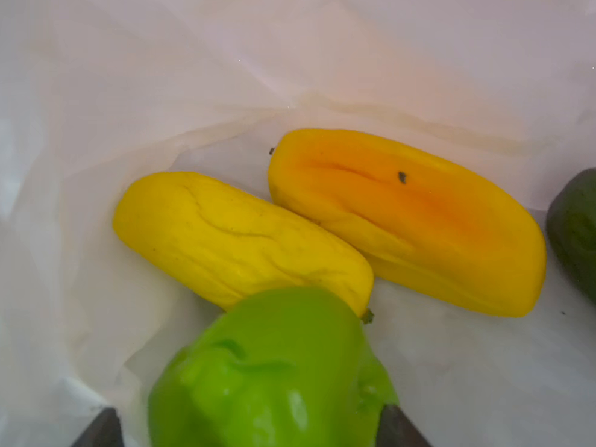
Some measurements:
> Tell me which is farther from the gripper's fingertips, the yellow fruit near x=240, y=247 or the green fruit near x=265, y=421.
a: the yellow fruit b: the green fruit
a
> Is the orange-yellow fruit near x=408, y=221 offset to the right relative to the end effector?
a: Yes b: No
a
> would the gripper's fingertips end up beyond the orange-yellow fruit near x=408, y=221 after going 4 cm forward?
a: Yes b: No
b
